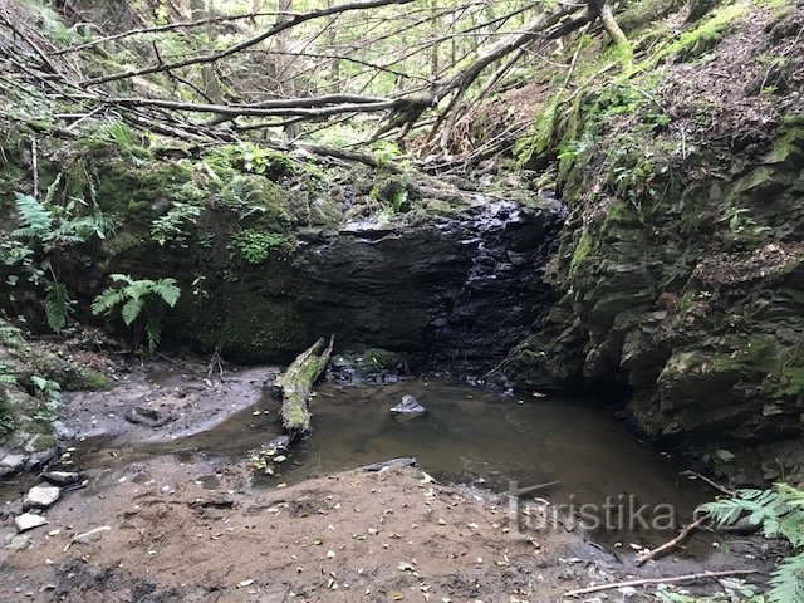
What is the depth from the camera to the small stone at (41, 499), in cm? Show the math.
Edge pixels: (24, 497), (59, 498)
Actual size parallel to the image plane ≈ 26.6 cm
Size in the image = sqrt((59 - 24)^2 + (498 - 497)^2) = 35 px
Focal length ≈ 550 px
Distance = focal length * actual size / size in the image = 550 * 26.6 / 35 = 418.0 cm
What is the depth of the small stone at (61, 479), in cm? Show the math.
Edge pixels: (41, 474), (81, 476)
Actual size parallel to the image plane ≈ 32.1 cm
Size in the image = sqrt((81 - 41)^2 + (476 - 474)^2) = 40 px
Distance = focal length * actual size / size in the image = 550 * 32.1 / 40 = 441.4 cm
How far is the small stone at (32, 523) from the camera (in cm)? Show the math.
Edge pixels: (14, 526), (44, 516)
Actual size parallel to the image plane ≈ 22.2 cm
Size in the image = sqrt((44 - 14)^2 + (526 - 516)^2) = 32 px
Distance = focal length * actual size / size in the image = 550 * 22.2 / 32 = 381.6 cm
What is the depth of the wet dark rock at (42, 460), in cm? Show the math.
Edge pixels: (24, 463), (56, 453)
Actual size parallel to the image plane ≈ 28.4 cm
Size in the image = sqrt((56 - 24)^2 + (463 - 453)^2) = 34 px
Distance = focal length * actual size / size in the image = 550 * 28.4 / 34 = 459.4 cm
